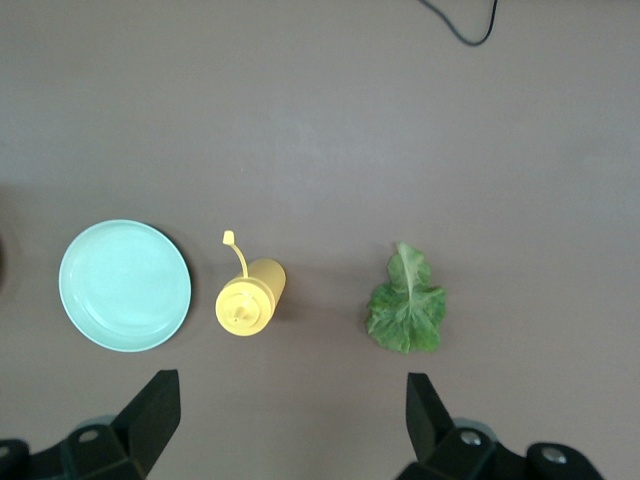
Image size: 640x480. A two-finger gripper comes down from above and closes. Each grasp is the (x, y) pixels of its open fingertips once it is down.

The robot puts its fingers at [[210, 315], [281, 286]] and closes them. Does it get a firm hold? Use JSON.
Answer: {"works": true}

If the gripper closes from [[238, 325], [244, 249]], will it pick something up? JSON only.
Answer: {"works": false, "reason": "too_narrow"}

